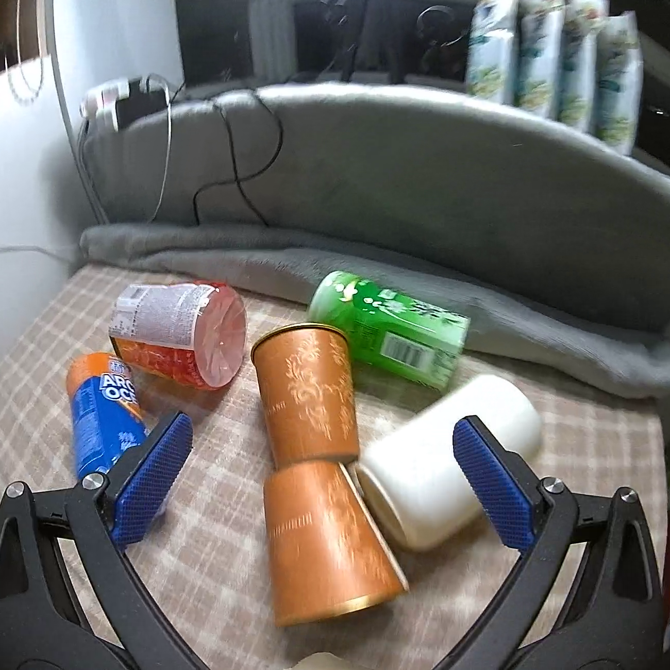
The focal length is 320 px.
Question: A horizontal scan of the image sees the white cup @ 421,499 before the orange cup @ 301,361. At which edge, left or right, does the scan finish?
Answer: left

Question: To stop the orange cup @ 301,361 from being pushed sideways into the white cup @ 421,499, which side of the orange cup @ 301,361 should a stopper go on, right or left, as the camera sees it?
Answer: right

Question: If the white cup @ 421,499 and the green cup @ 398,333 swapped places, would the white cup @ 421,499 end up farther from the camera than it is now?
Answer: yes

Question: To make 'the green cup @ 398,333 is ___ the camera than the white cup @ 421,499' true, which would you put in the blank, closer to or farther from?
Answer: farther from

